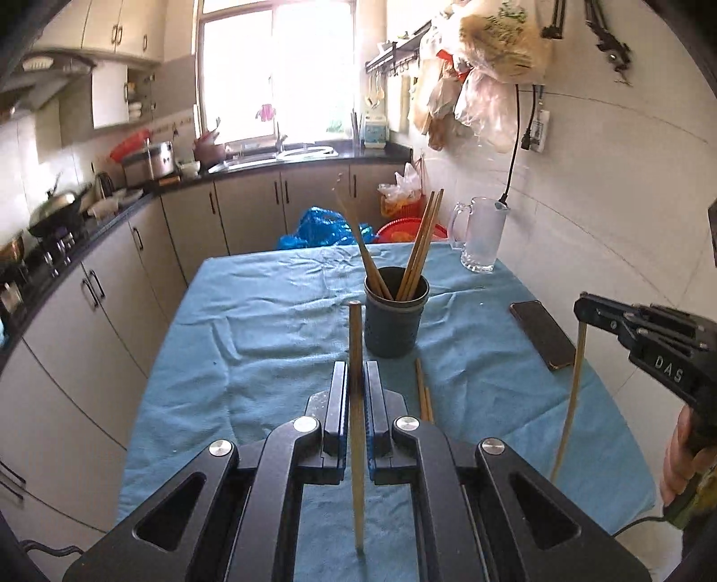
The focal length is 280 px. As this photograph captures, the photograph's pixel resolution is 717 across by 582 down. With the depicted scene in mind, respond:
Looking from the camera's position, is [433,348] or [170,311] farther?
[170,311]

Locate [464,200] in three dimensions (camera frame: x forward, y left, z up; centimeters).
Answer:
(93.2, -40.6, 36.9)

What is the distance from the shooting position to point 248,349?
0.380 meters

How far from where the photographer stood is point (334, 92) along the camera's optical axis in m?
1.553

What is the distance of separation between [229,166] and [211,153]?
0.796 ft

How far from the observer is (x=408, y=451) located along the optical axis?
0.236 ft

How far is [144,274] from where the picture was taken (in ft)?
3.483

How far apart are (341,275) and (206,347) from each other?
28.7 centimetres

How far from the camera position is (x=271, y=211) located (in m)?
1.410

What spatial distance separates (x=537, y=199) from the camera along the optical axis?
56.9 centimetres

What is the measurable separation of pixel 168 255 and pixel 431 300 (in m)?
1.527

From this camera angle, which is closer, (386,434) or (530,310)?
(386,434)

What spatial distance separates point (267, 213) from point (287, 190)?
0.174 metres

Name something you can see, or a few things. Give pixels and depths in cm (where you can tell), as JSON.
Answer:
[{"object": "blue-towelled desk", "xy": [269, 331], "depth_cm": 41.1}, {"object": "dark round utensil holder", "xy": [394, 318], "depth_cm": 32.9}, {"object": "long wooden chopstick", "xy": [356, 430]}]

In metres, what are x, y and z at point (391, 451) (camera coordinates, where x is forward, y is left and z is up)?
(0.072, -0.010, -0.045)

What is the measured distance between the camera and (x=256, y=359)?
1.199 feet

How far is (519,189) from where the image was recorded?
0.633 metres

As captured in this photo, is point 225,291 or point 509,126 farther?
point 509,126
